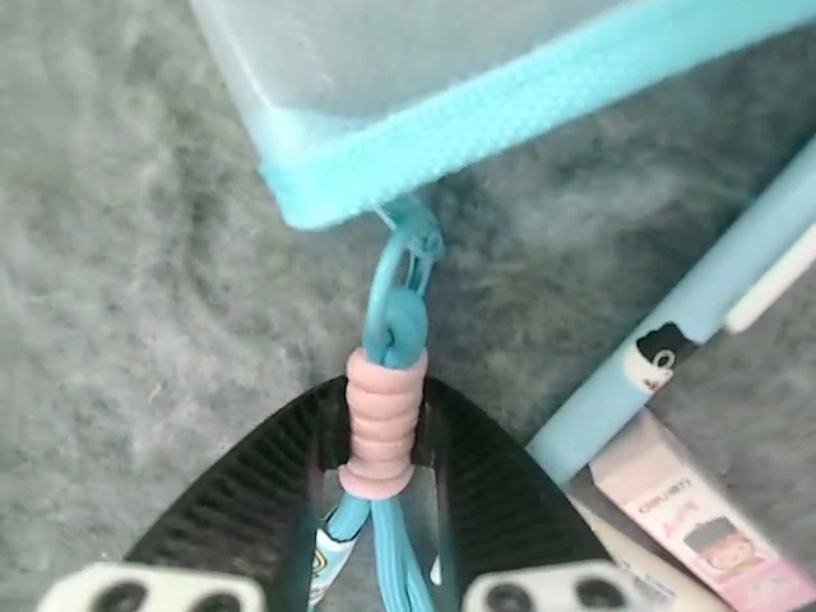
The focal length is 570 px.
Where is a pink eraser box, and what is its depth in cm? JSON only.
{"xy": [694, 511], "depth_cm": 11.4}
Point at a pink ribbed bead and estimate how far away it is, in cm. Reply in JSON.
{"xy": [383, 427], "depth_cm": 11.0}
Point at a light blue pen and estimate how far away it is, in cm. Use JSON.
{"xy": [715, 298], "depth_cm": 10.1}
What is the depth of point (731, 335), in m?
0.114
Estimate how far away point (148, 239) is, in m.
0.106
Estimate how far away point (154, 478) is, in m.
0.130
